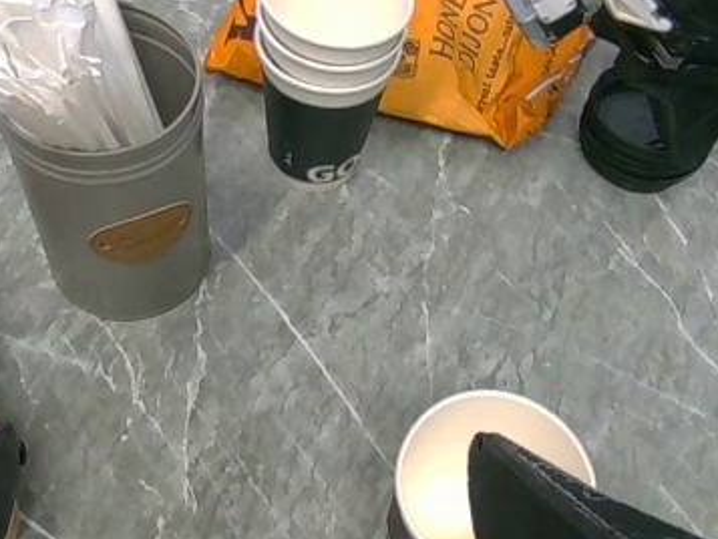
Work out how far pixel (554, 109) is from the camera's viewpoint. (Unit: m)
Roughly 0.607 meters.
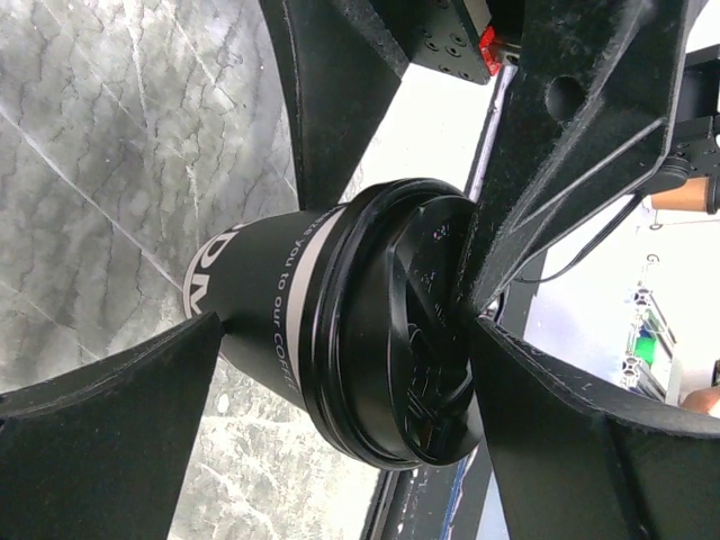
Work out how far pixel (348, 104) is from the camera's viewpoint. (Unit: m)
Roughly 0.167 meters.
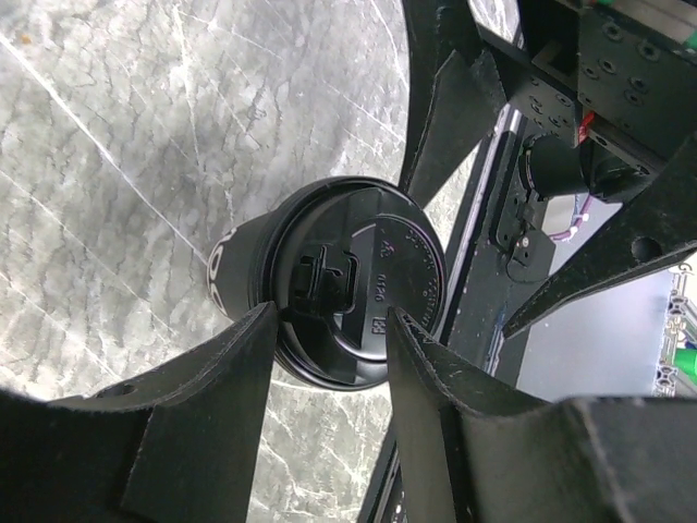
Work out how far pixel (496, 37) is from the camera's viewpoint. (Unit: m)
Roughly 0.161 meters.
